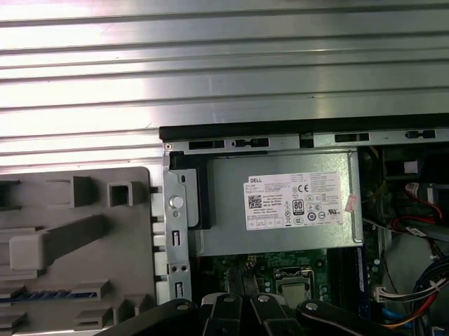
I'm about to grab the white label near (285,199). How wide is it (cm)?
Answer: 4.3 centimeters
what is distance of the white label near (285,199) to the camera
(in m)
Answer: 0.219 meters
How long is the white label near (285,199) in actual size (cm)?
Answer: 7.6 centimeters
